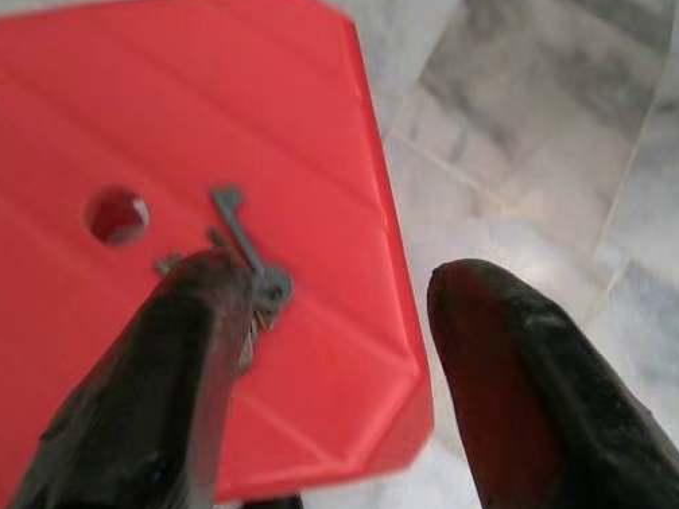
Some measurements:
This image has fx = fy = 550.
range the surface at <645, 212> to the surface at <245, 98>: 25.4 inches
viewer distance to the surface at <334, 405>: 9.4 inches
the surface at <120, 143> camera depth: 10.6 inches
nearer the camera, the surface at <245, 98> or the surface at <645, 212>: The surface at <245, 98>
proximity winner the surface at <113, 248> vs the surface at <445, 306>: The surface at <445, 306>
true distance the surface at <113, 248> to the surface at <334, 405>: 5.0 inches
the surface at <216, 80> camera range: 11.1 inches
